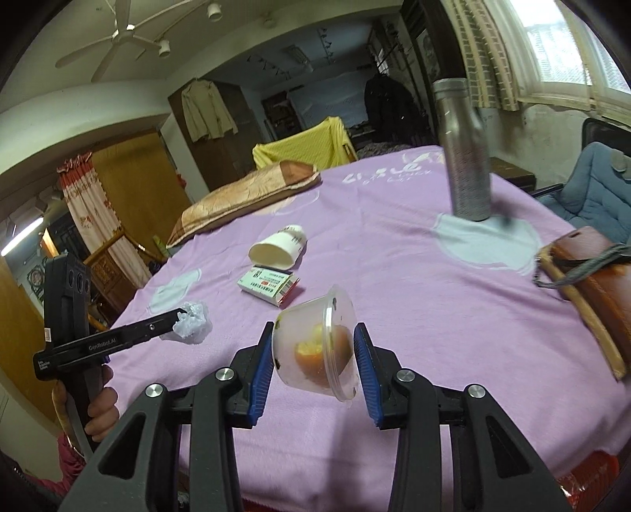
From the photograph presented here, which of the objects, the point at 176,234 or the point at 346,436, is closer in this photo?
the point at 346,436

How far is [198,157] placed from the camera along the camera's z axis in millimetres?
2303

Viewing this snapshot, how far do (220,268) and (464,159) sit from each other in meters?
0.484

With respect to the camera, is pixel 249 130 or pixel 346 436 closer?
pixel 346 436

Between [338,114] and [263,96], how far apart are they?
69.63 inches

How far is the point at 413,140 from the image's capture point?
2.190 m

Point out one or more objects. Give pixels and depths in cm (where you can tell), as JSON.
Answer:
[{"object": "clear plastic cup", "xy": [315, 347]}, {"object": "metal bottle", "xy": [465, 157], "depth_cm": 26.5}, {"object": "bag", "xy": [192, 323], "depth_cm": 19.2}, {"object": "grey strap", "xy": [583, 270]}]

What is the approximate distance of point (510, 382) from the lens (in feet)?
0.392

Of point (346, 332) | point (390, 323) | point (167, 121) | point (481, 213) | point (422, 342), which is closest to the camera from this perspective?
point (346, 332)

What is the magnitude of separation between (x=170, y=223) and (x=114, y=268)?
4.819 ft

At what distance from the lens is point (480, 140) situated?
0.241m

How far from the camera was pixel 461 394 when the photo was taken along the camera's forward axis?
6.5 cm

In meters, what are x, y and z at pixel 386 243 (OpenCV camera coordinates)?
(0.099, -0.034, 0.337)

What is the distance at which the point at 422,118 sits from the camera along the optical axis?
6.591 feet

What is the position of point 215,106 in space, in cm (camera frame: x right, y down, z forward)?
(-103.3, -163.6, 191.3)

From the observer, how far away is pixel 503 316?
0.551 ft

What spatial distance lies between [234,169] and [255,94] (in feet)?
10.516

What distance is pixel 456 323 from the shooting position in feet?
0.616
